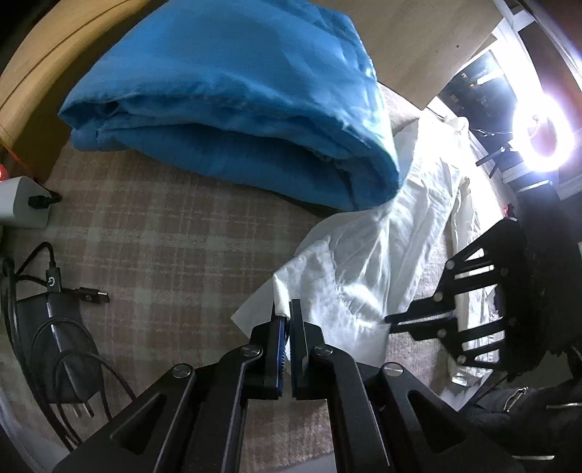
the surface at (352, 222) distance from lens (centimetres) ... 17
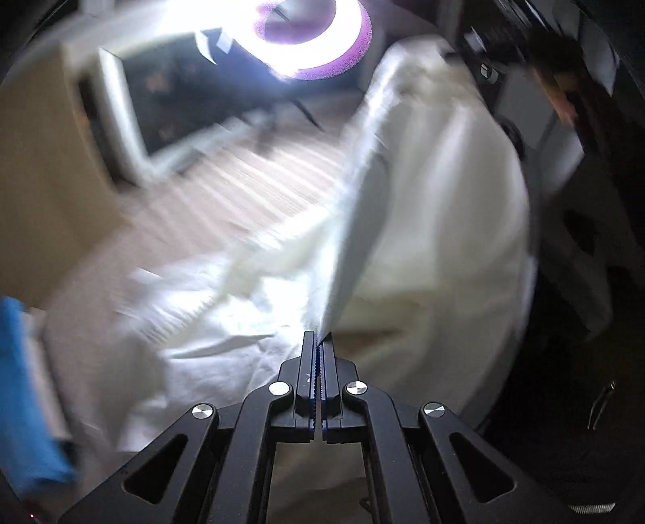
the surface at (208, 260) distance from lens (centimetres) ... 30
